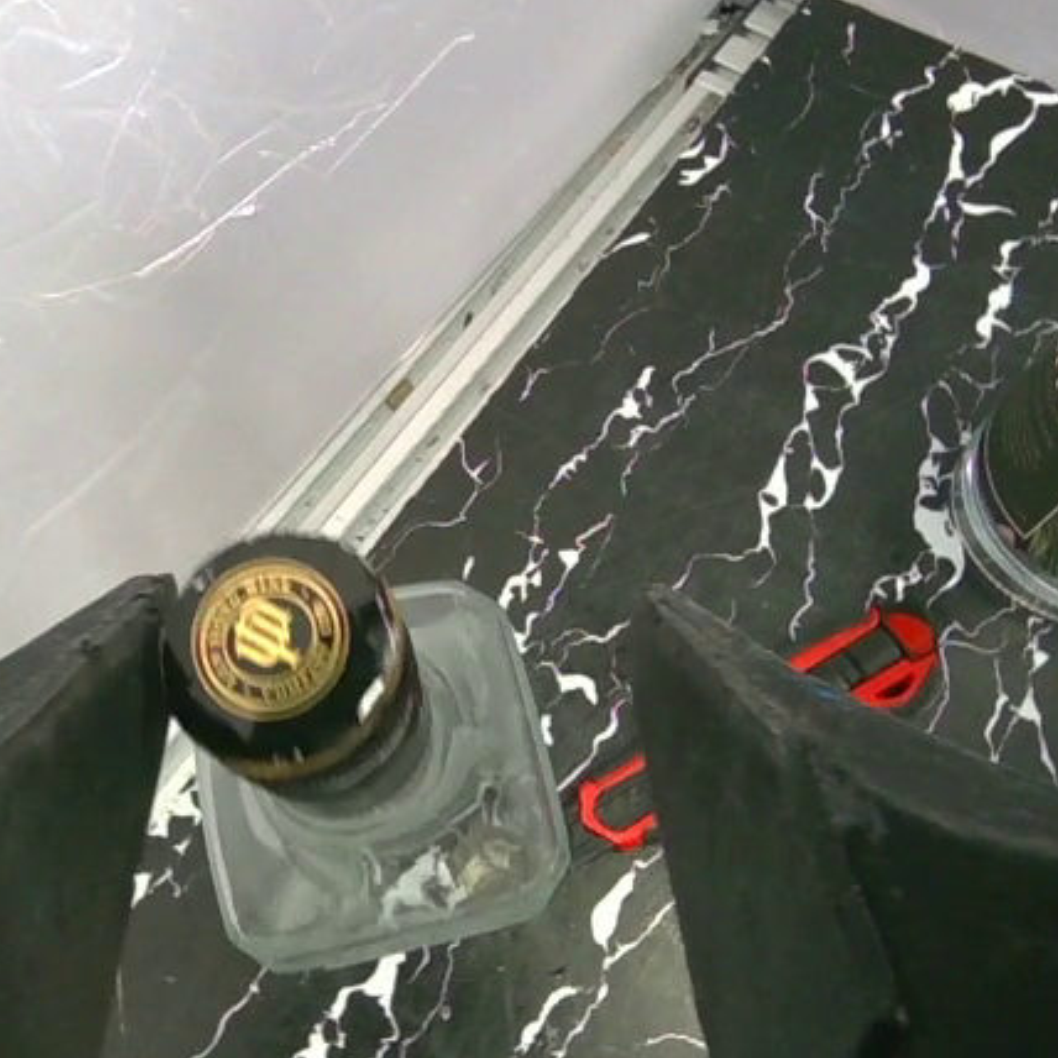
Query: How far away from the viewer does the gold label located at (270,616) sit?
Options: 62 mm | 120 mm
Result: 120 mm
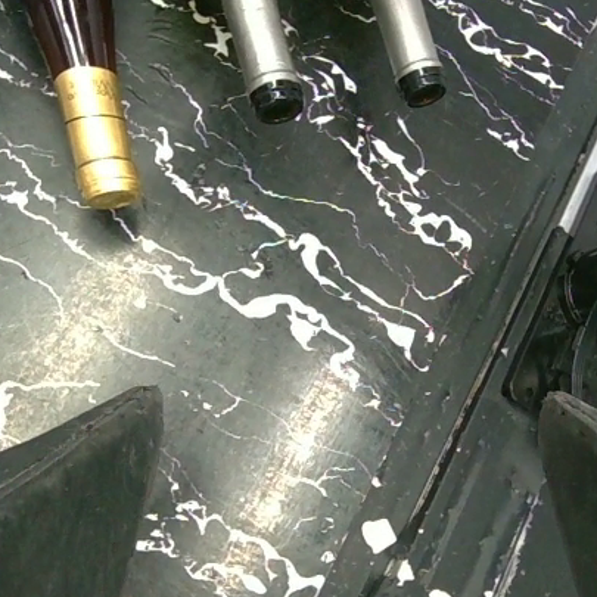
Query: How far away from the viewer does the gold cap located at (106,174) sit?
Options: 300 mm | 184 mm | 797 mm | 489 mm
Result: 300 mm
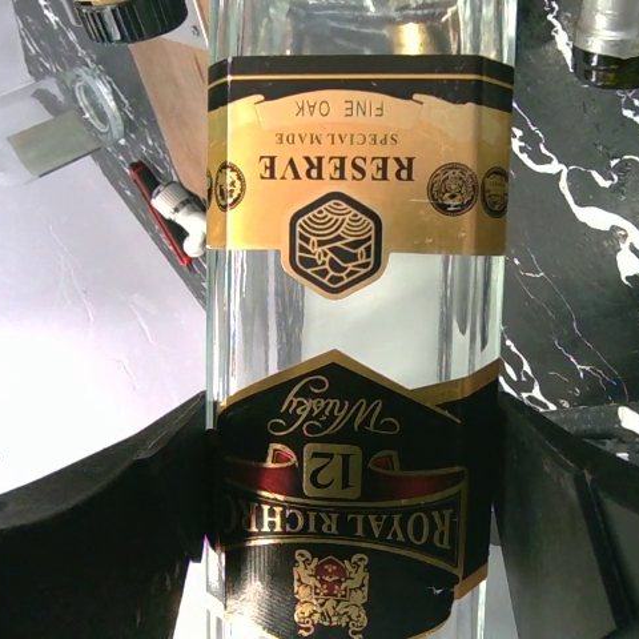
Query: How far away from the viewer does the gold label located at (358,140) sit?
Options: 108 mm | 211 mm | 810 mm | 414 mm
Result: 108 mm
